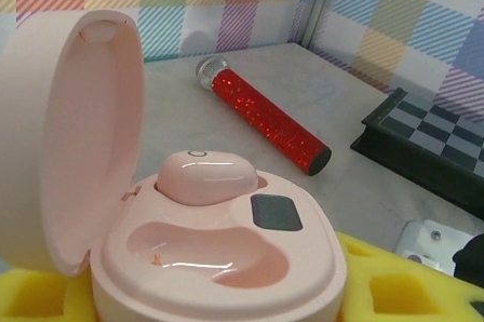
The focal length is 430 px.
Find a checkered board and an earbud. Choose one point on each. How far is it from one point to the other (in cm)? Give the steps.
Checkered board: at (454, 153), depth ≈ 52.6 cm
Earbud: at (192, 177), depth ≈ 8.2 cm
Gap across the image ≈ 30.6 cm
Depth gap = 52.6 - 8.2 = 44.4 cm
Distance = √(gap across the image² + depth gap²) = √(30.6² + 44.4²) = 53.9 cm
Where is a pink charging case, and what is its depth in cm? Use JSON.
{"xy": [240, 276], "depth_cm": 6.2}
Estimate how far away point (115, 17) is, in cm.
7.8
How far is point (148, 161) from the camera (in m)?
0.446
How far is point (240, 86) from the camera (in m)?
0.559
